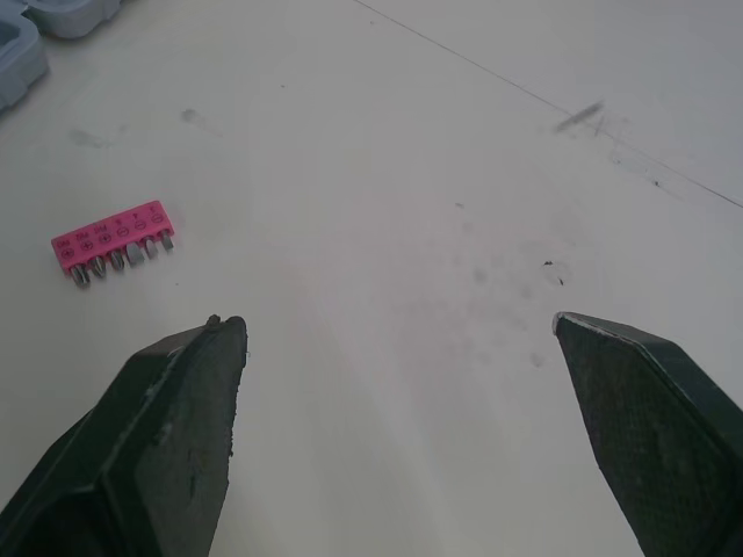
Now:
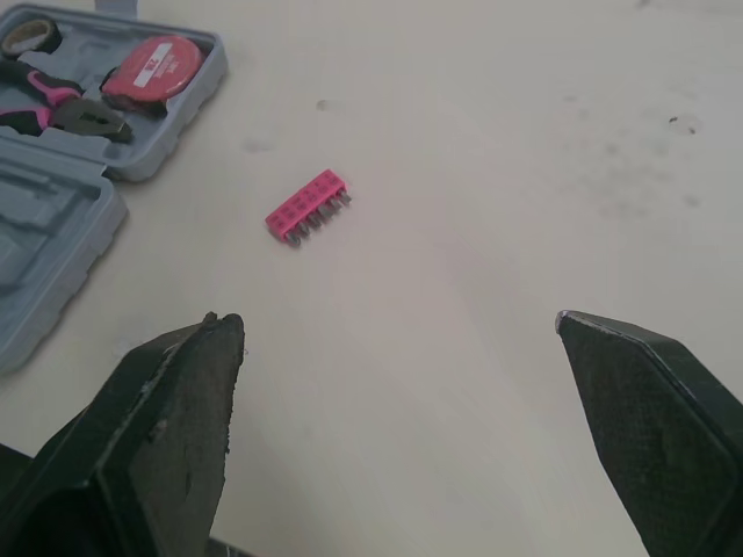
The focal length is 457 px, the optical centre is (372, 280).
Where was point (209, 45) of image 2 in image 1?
out of view
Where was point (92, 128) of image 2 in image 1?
out of view
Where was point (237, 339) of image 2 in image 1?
on the gripper
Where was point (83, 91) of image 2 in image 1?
out of view
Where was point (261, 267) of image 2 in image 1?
[23, 299]
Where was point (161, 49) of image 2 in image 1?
out of view
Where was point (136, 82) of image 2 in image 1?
out of view
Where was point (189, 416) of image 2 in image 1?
on the gripper
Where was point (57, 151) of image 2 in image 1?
out of view
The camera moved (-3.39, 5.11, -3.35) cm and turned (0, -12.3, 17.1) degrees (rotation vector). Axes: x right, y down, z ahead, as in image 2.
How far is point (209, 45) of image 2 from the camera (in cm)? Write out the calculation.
Same point in image 1: out of view, so can't triangulate
Depth by eye ≈ 31.3 cm
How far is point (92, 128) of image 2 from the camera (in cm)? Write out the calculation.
Same point in image 1: out of view, so can't triangulate
Depth by eye ≈ 29.2 cm
